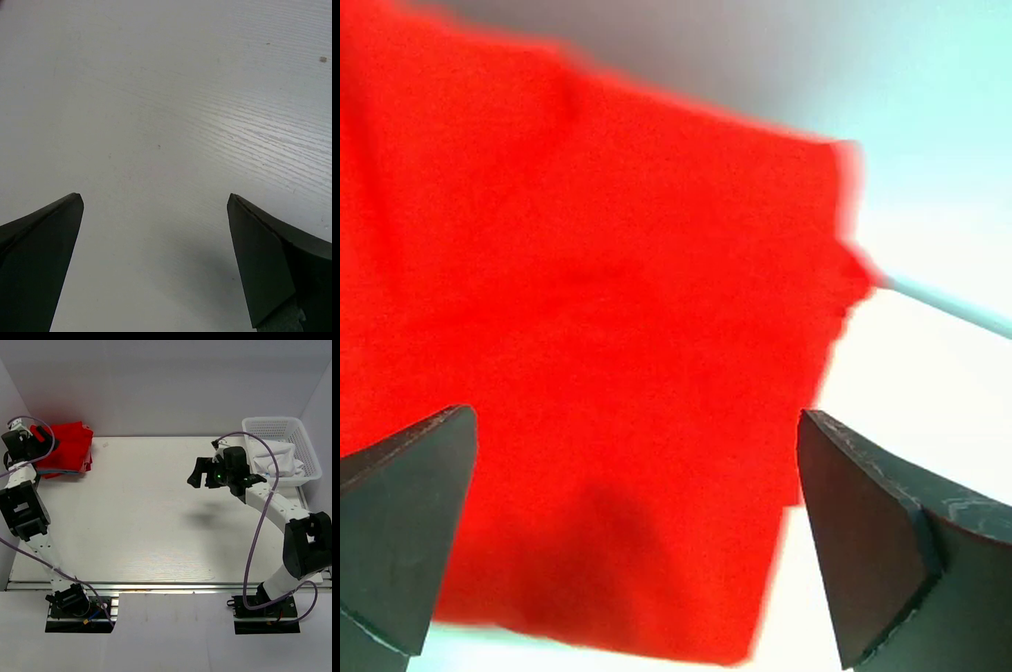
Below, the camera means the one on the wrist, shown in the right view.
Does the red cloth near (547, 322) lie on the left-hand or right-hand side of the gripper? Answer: The answer is left.
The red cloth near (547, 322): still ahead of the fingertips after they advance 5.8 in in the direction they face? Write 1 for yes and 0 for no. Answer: 0
